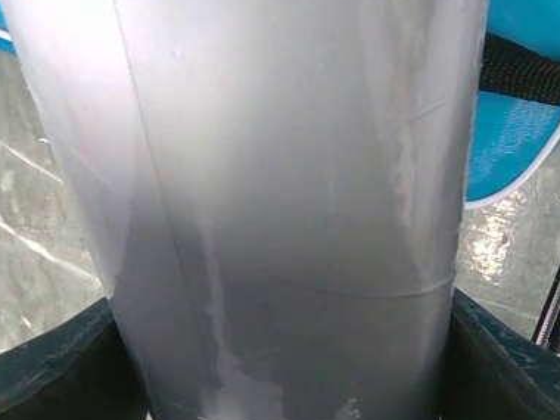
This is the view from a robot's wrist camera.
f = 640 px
Q1. what is distance of the long white tube at (263,128) to the camera
(in centimeters) A rough figure will do. Write numbers in words.
A1. seven centimetres

Q2. What distance separates the surface at (105,109) from the camera? (in centimeters) A rough figure will do. Write numbers in words.
A2. seven centimetres

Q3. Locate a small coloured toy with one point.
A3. not found

Q4. How far is the surface at (385,211) from where the picture was taken? (in centimeters) A rough figure will do. Write numbers in words.
A4. eight centimetres

